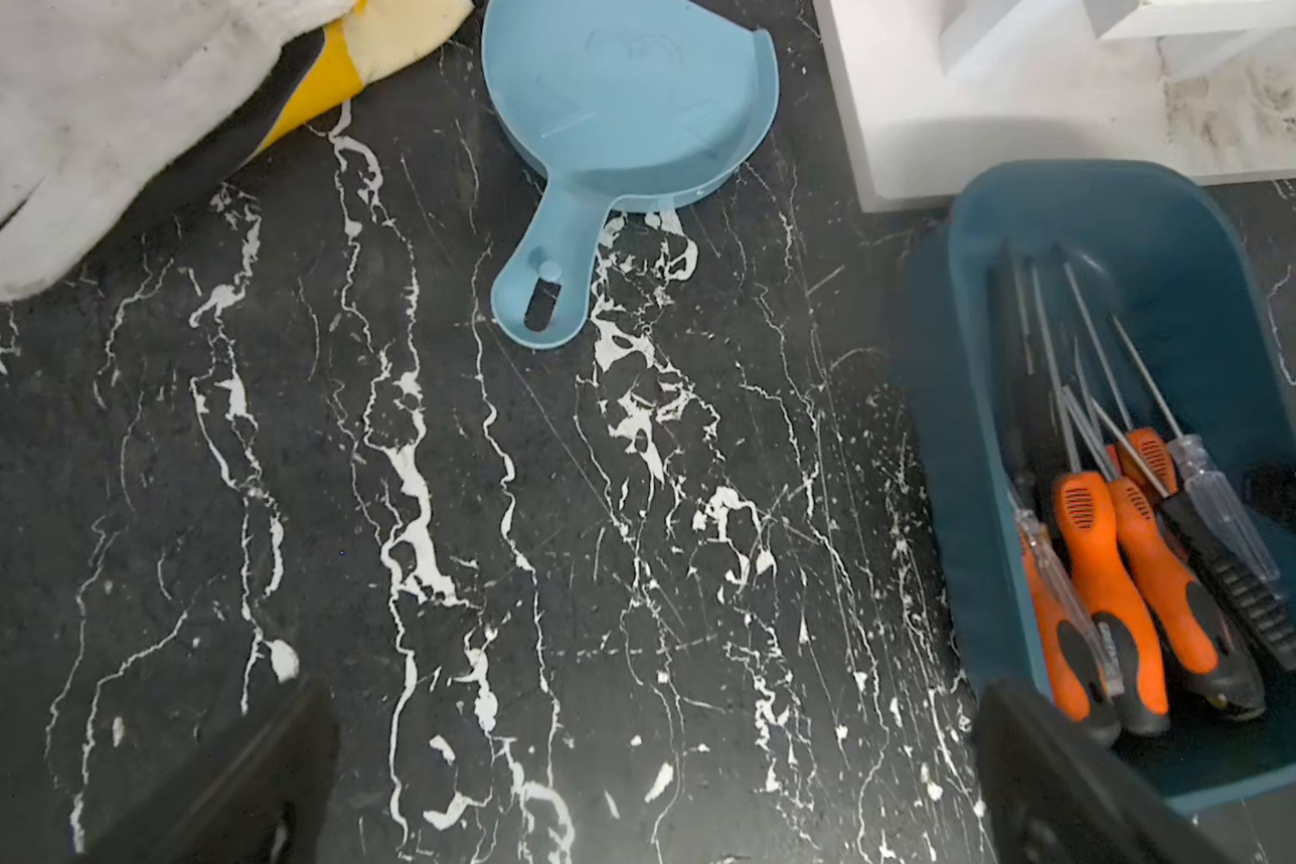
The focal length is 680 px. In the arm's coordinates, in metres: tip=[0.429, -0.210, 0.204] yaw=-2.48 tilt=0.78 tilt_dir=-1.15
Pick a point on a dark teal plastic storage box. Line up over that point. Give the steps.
Dark teal plastic storage box: at (1125, 214)
Where the gripper would land: (555, 607)
Offset right in the image ≈ 0.270 m
Offset up in the image ≈ 0.170 m
Image right, in the arm's axes = (cos(yaw), sin(yaw)) = (cos(-2.48), sin(-2.48)) = (-0.789, -0.614)
Image up, in the arm's axes = (-sin(yaw), cos(yaw)) = (0.614, -0.789)
Move = offset right × image right + offset up × image up = 0.270 × (-0.789, -0.614) + 0.170 × (0.614, -0.789) = (-0.109, -0.300) m
Target = tip + move = (0.429, -0.210) + (-0.109, -0.300) = (0.320, -0.510) m
Distance to move = √((-0.109)² + (-0.300)²) = 0.319 m
Lined up before moving (within 0.02 m)? 0.319 ≥ 0.02, so no
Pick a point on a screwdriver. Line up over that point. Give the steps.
Screwdriver: at (1212, 495)
Where the gripper would land: (555, 607)
Offset right in the image ≈ 0.294 m
Offset up in the image ≈ 0.042 m
Image right, in the arm's axes = (cos(yaw), sin(yaw)) = (cos(-2.48), sin(-2.48)) = (-0.789, -0.614)
Image up, in the arm's axes = (-sin(yaw), cos(yaw)) = (0.614, -0.789)
Move = offset right × image right + offset up × image up = 0.294 × (-0.789, -0.614) + 0.042 × (0.614, -0.789) = (-0.206, -0.214) m
Target = tip + move = (0.429, -0.210) + (-0.206, -0.214) = (0.223, -0.424) m
Distance to move = √((-0.206)² + (-0.214)²) = 0.297 m
Lined up before moving (within 0.02 m)? 0.297 ≥ 0.02, so no
